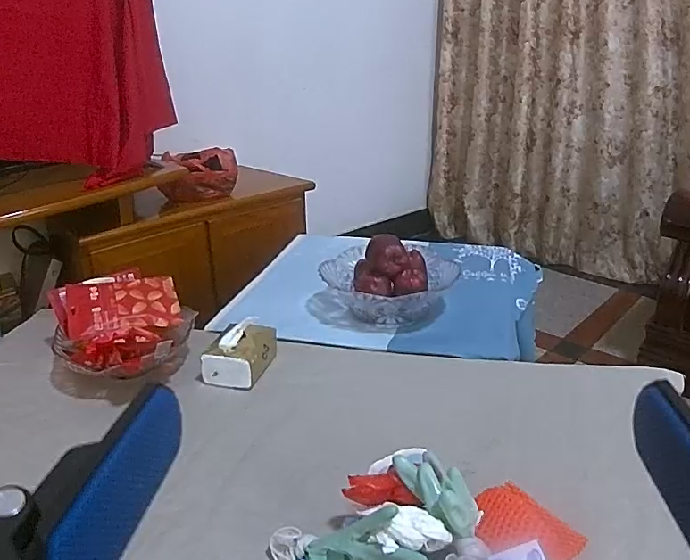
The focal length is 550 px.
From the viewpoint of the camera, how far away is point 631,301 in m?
2.175

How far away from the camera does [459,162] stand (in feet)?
9.423

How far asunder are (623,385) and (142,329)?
775 millimetres

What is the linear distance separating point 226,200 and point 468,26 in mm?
1726

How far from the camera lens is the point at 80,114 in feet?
4.362

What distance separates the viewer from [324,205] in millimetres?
2521

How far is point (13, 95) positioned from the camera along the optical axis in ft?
3.913

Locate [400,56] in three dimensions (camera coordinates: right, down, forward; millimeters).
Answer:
(264, -1127, 2606)

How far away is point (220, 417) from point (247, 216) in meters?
1.027

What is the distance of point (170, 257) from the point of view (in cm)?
154.8

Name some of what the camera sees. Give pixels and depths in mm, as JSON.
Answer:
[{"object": "grey tablecloth", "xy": [244, 455], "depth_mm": 702}]

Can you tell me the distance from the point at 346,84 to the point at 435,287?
167.2 cm

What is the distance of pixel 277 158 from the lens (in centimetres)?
225.6

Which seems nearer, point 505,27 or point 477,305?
point 477,305

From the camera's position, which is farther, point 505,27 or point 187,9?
point 505,27

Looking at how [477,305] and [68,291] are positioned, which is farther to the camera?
[477,305]

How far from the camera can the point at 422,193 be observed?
3031mm

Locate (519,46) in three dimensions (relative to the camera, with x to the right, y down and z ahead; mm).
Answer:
(829, -1130, 2396)
